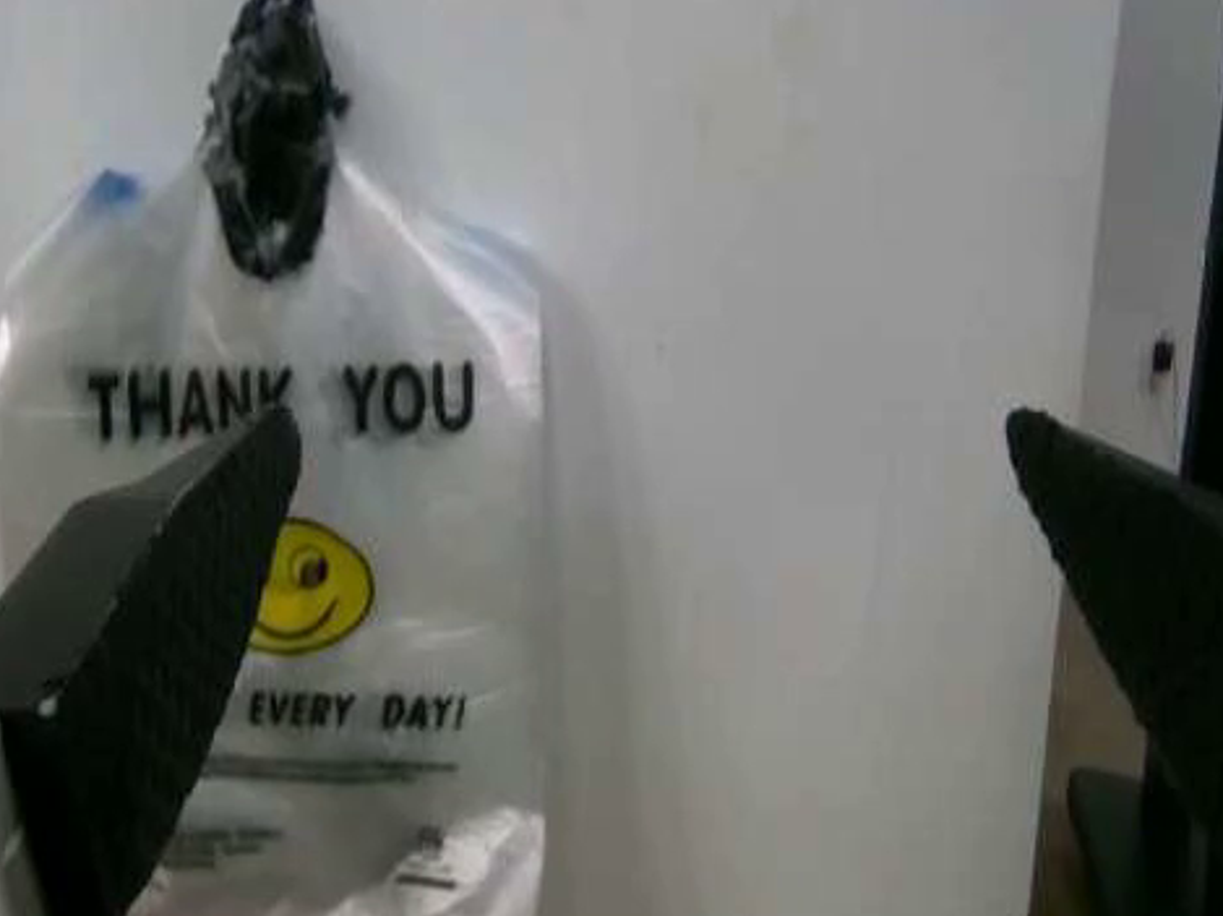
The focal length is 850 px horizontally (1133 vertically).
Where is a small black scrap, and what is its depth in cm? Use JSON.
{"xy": [275, 100], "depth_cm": 48.5}
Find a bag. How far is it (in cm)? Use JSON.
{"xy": [363, 828], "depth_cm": 50.4}
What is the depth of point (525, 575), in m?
0.491
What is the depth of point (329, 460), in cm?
50.2
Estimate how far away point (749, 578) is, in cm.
54.4
